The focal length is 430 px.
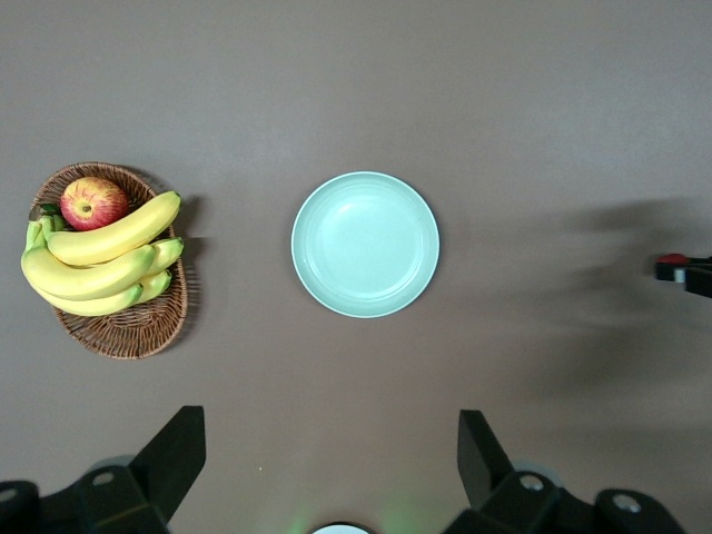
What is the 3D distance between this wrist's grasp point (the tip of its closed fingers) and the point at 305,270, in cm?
44.0

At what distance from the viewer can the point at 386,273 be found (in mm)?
603

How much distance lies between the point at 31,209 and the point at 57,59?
20.4cm

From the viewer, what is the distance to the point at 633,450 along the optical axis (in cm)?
64.3

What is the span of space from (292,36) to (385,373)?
1.574 ft

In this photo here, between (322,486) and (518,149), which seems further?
(322,486)

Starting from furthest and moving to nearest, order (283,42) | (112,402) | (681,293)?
(112,402)
(681,293)
(283,42)

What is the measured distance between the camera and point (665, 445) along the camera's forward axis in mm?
639

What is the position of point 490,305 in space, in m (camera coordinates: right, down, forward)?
(0.185, 0.048, 0.612)

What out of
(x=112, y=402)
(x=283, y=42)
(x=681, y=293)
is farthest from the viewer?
(x=112, y=402)

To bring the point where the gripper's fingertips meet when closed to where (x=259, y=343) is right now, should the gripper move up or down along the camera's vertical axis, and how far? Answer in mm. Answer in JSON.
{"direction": "down", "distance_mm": 44}

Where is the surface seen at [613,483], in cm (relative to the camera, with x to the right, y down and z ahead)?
(38.9, 32.4, 65.4)

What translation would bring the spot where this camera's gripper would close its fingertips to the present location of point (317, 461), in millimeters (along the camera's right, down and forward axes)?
(-55, 235, 509)

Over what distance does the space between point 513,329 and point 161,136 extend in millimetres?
561

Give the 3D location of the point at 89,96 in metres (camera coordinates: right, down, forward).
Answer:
(-0.366, -0.238, 0.580)

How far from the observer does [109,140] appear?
59.0 cm

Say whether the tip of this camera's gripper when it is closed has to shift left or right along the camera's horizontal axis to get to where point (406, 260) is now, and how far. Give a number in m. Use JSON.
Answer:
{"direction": "right", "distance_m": 0.075}

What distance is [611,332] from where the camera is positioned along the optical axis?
0.61 meters

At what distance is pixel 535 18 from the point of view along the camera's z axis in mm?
536

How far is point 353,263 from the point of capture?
1.983ft

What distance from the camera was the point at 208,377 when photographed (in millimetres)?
654

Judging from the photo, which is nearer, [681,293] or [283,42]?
[283,42]

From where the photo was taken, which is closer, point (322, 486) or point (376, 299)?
point (376, 299)

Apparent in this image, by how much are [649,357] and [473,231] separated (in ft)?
1.04

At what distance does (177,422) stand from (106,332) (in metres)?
0.59

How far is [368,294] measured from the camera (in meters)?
0.61

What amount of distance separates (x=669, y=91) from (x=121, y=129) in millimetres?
724
